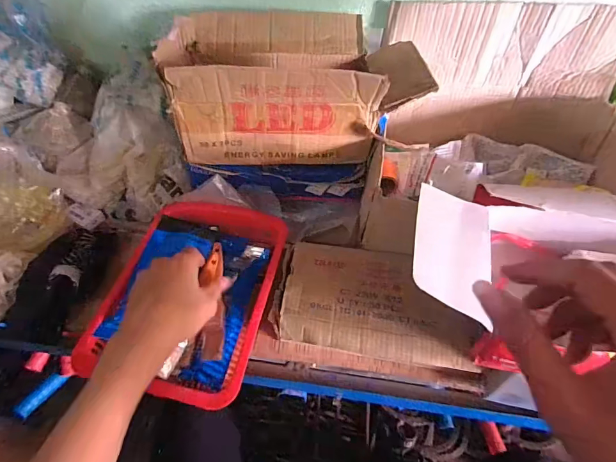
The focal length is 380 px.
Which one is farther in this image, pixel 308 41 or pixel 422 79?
pixel 308 41

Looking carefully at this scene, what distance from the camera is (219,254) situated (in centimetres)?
53.1

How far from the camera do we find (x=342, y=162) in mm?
581

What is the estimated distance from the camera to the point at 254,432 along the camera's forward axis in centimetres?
82.1

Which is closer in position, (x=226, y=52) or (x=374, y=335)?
(x=374, y=335)

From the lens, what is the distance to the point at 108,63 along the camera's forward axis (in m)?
0.690

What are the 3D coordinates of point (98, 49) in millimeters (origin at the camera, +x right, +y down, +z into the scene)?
(-384, -332, 670)

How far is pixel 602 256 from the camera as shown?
443 mm

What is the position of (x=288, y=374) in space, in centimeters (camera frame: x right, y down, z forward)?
(-2.7, 19.3, 51.2)

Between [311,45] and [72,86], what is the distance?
0.448 metres

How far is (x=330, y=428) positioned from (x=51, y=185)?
29.87 inches

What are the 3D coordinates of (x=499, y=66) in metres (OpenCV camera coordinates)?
(0.296, -0.257, 0.621)

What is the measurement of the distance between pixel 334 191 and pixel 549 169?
33.9 centimetres

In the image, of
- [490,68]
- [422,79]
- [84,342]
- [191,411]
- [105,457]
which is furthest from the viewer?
[191,411]

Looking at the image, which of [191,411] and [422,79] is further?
[191,411]

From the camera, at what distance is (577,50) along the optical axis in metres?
0.582

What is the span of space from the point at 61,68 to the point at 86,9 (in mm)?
112

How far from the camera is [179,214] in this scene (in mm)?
568

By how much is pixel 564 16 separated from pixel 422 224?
1.354 ft

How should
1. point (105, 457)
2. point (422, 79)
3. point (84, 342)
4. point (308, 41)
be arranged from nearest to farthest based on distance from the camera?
point (105, 457) → point (84, 342) → point (422, 79) → point (308, 41)

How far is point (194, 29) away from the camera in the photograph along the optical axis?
0.546 m

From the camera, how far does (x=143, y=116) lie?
0.588m

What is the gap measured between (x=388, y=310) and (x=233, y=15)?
0.479m
